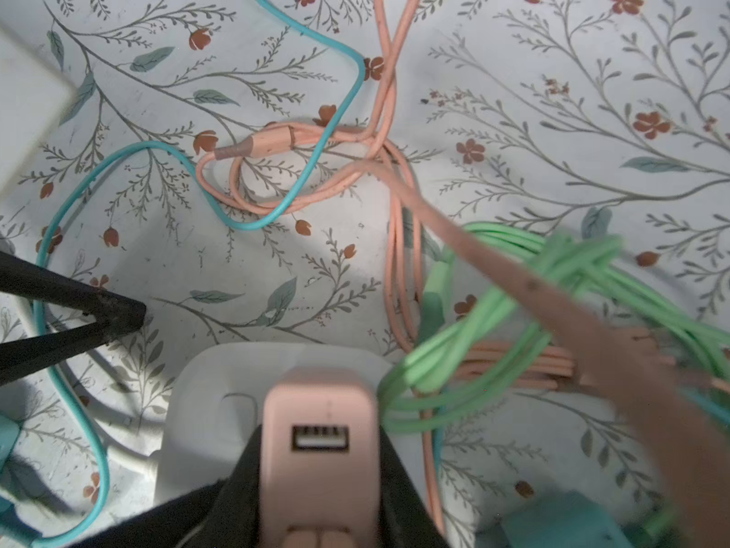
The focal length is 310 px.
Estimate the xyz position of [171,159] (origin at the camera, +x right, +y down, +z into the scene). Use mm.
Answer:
(-116, -64, 168)

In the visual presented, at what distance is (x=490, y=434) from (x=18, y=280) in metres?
0.20

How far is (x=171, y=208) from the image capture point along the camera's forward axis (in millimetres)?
161

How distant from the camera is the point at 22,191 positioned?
0.16 metres

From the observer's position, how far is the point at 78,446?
13.4cm

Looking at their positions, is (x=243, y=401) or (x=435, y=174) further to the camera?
(x=435, y=174)

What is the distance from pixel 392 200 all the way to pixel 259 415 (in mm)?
113

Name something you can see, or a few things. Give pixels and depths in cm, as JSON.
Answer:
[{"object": "pink plug", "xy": [319, 427], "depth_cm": 6.8}, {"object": "white socket", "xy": [208, 408], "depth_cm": 10.9}]

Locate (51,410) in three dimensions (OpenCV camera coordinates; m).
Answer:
(-0.159, 0.065, 0.136)

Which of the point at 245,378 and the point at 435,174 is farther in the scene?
the point at 435,174

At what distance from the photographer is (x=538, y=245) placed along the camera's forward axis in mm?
158

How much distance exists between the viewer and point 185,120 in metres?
0.17

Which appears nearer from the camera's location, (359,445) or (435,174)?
(359,445)

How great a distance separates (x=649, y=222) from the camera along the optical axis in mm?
168

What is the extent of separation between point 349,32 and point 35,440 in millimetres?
274

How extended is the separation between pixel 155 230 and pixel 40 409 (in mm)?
102

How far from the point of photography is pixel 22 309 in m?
0.14

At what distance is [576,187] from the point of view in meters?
0.17
